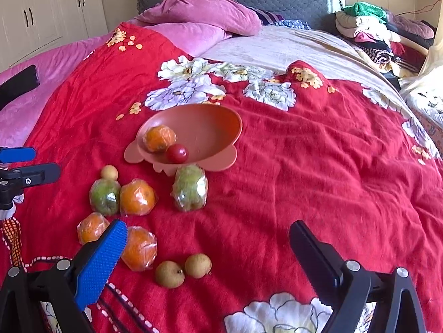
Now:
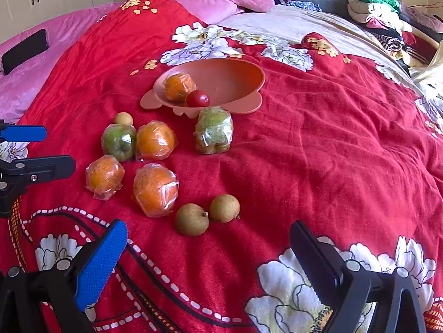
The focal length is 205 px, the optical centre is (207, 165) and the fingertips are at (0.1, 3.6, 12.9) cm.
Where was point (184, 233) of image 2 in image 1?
[163, 285]
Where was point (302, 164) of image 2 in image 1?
[271, 223]
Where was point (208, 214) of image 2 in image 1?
[182, 271]
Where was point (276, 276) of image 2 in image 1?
[240, 325]
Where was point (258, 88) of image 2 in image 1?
[234, 140]
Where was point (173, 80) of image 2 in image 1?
[153, 134]
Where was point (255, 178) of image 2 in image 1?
[225, 238]
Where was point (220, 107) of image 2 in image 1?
[195, 165]
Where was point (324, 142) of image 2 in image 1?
[298, 194]
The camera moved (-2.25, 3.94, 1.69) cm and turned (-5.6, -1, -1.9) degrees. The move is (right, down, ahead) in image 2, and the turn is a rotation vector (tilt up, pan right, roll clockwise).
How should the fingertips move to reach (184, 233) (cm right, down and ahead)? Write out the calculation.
In image 1: (163, 285)
Lens distortion: too large to triangulate
Depth by eye ≈ 15.1 cm
Right of the camera ≈ -1.8 cm
Down from the camera ≈ 5.2 cm
Offset = (right, down, depth) − fingertips = (-1.8, 5.2, 15.1) − (0.1, 3.6, 12.9) = (-1.9, 1.6, 2.2) cm
Is that point where the fingertips would close? no
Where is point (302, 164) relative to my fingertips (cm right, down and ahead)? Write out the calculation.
In image 1: (271, 223)
Lens distortion: too large to triangulate
Depth by eye ≈ 16.7 cm
Right of the camera ≈ 8.4 cm
Down from the camera ≈ -0.1 cm
Offset = (right, down, depth) − fingertips = (8.4, -0.1, 16.7) − (0.1, 3.6, 12.9) = (8.3, -3.7, 3.8) cm
Is that point where the fingertips would close? no
